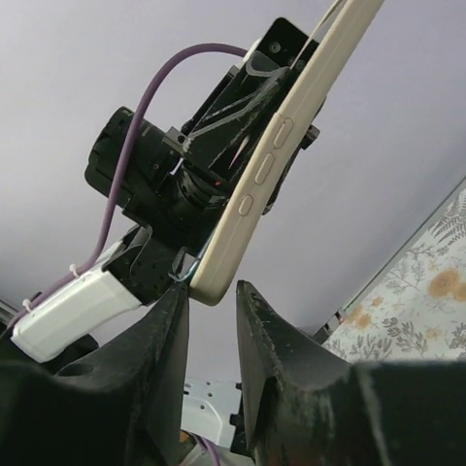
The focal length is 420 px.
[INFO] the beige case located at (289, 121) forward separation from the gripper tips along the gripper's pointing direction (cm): 4.1
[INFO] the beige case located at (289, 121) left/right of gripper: right
